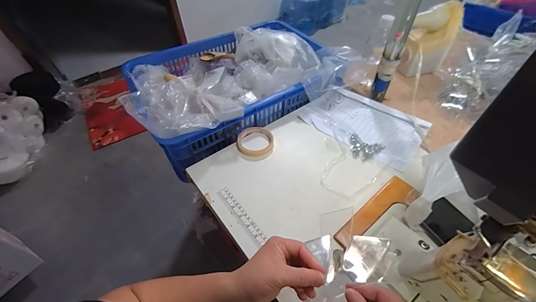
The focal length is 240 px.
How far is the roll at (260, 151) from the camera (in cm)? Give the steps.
Opposite edges: (236, 141), (273, 141)
True span ≈ 9.4 cm
Span in the image = 273 − 236 = 37 px
Depth = focal length × true span ÷ span in the image = 240 × 9.4 ÷ 37 = 61.0 cm
